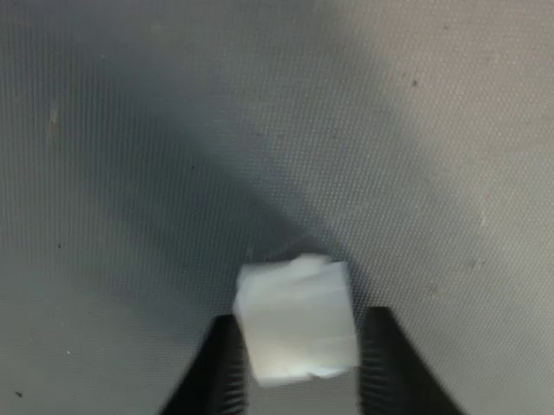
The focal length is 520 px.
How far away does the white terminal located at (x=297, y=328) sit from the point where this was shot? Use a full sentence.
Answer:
Measured from the camera, the white terminal located at (x=297, y=328) is 0.116 m away.
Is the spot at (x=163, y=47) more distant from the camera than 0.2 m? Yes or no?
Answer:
no
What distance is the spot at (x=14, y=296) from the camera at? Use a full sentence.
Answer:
The distance from the camera to the spot at (x=14, y=296) comes out to 0.127 m.
